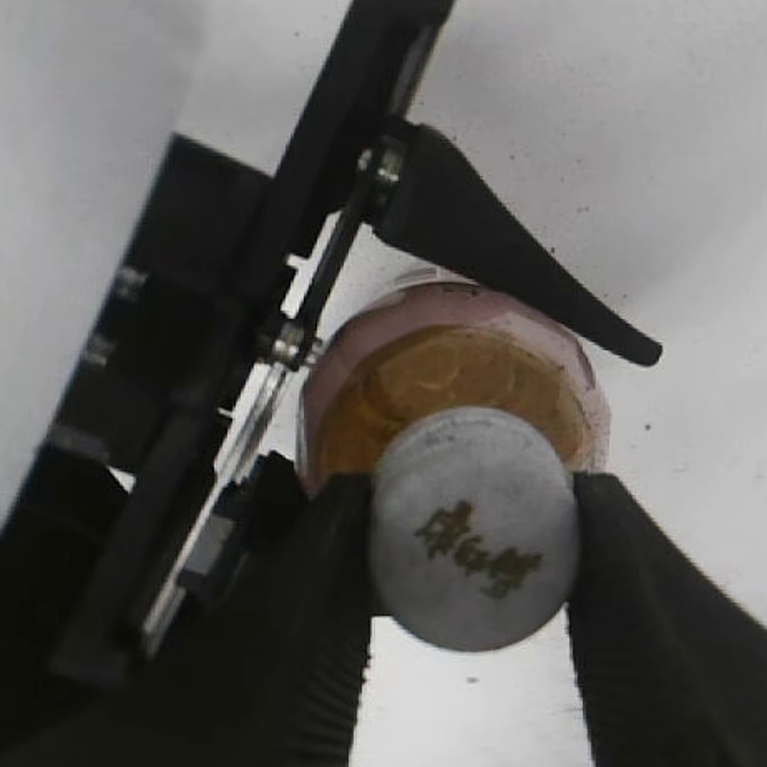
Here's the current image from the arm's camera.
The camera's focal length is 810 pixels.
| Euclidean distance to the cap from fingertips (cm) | 1.5 |
